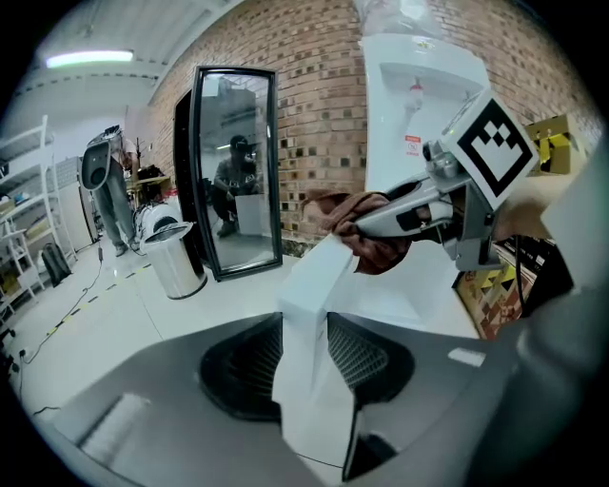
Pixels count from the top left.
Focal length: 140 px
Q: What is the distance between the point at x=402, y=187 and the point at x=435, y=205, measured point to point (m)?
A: 0.072
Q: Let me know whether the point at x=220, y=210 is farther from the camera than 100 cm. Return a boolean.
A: False
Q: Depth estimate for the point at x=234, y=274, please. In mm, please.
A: 709
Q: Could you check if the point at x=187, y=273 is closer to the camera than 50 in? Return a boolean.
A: True
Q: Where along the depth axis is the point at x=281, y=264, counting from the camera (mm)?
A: 829
